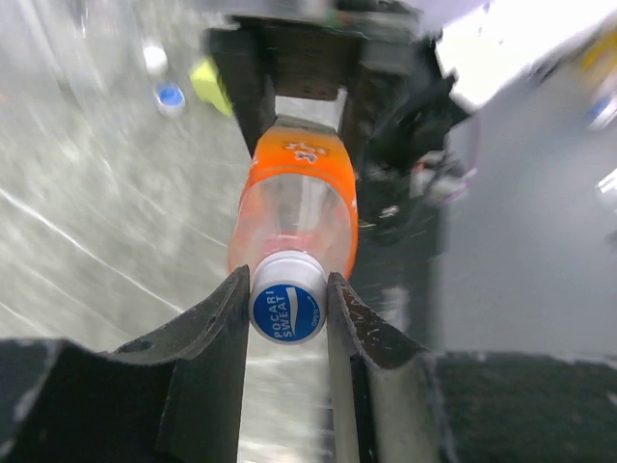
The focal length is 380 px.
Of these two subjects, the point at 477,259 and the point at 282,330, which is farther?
the point at 477,259

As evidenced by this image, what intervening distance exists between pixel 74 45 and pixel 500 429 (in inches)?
18.92

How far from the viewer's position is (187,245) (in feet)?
1.227

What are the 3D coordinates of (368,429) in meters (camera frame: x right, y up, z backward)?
(0.010, -0.033, -0.062)

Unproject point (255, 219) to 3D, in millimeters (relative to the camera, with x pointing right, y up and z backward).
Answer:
(-24, 7, -176)

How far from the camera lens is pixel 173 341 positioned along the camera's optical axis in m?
0.079

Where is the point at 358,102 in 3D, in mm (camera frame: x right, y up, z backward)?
(24, 61, -176)

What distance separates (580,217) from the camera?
1.784 feet

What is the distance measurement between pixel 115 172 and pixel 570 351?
56.0 cm

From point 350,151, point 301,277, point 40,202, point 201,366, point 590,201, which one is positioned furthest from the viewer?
point 590,201

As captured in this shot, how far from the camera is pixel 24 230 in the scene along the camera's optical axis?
0.338 m

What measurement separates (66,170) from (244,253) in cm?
28.5

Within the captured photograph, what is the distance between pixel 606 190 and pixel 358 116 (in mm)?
591

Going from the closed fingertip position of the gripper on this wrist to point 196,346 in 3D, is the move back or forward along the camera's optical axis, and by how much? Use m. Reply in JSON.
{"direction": "back", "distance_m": 0.073}

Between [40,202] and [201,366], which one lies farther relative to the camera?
[40,202]

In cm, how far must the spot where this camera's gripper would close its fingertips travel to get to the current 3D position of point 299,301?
1.6

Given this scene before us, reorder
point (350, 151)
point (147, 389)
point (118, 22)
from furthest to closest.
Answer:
point (118, 22), point (350, 151), point (147, 389)

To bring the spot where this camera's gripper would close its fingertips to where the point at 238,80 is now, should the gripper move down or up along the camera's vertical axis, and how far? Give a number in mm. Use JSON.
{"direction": "up", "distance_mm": 87}

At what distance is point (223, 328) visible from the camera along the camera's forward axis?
92mm

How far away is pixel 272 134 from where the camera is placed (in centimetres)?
19.4

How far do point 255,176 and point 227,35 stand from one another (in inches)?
2.39

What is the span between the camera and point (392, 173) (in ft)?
1.499

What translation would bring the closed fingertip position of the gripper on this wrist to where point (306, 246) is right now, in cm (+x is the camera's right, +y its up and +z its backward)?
(0.5, 1.2, -1.8)

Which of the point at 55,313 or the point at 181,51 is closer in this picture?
the point at 55,313

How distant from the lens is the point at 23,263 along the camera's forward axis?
328mm

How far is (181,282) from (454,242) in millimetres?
320

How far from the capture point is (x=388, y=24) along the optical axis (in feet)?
0.508
